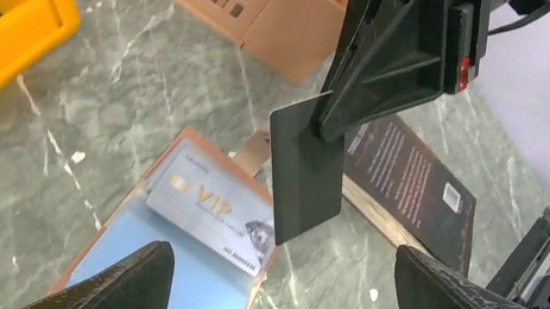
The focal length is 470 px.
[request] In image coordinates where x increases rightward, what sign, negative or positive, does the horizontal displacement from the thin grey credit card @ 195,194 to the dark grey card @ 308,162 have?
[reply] positive
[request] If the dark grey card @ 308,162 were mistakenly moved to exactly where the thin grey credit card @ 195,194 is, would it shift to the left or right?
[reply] left
